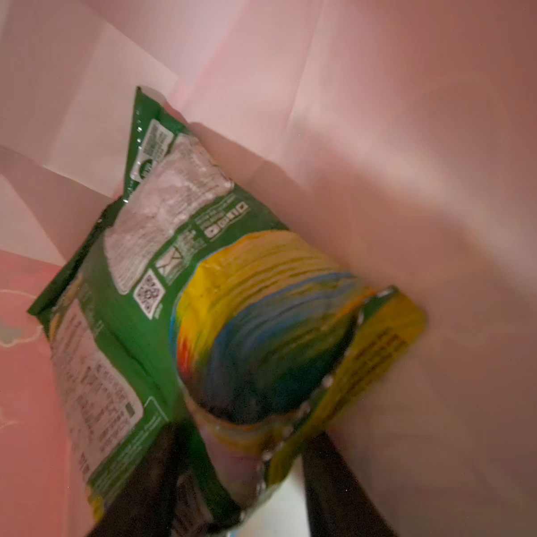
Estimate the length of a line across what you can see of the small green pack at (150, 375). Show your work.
Physical span: about 9.7 cm
Edges: (80, 466), (275, 216)
Span in the image = sqrt((275 - 80)^2 + (466 - 216)^2) = 317 px
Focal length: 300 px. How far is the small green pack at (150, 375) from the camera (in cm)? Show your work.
Depth = focal length * physical span / span in the image = 300 * 9.7 / 317 = 9.2 cm
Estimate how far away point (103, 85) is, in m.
0.132
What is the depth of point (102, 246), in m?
0.119
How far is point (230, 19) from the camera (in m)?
0.119
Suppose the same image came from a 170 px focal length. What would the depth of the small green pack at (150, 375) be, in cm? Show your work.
Depth = focal length * physical span / span in the image = 170 * 9.7 / 317 = 5.2 cm
